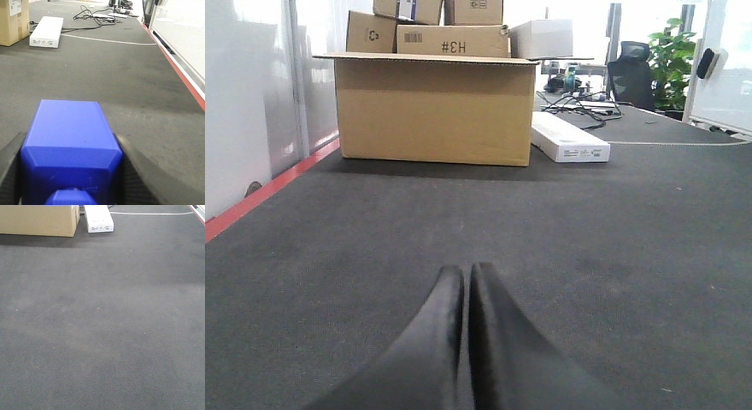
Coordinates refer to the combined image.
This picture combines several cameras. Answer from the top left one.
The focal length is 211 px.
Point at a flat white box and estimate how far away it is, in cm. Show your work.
Position in the image: (46, 31)
Opposite edges: (33, 30), (60, 33)
Span in the image = √((60 − 33)² + (33 − 30)²) = 27 px
Actual span ≈ 14.2 cm
Depth = focal length × actual span ÷ span in the image = 211 × 14.2 ÷ 27 = 111.0 cm
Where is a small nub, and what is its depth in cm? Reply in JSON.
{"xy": [69, 197], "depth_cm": 8.3}
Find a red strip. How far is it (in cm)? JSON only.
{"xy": [191, 85], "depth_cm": 76.9}
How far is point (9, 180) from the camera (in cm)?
8.4
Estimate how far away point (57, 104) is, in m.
0.140
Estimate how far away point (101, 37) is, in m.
1.296
